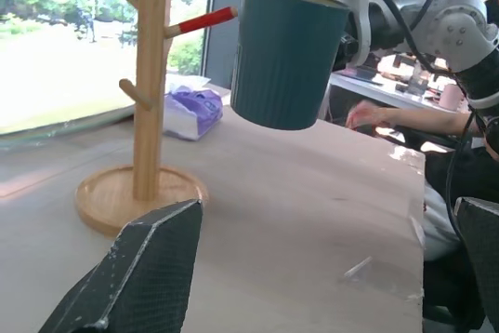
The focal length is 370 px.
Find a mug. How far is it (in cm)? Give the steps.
Location: (287, 54)
Opposite edges: (238, 48), (330, 69)
Apparent size = sqrt((330 - 238)^2 + (69 - 48)^2) = 94 px
Real size: about 7.8 cm
Distance from the camera = focal length * real size / apparent size = 370 * 7.8 / 94 = 30.7 cm
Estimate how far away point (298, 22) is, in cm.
27.2
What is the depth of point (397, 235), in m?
0.423
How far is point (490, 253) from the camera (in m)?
0.082
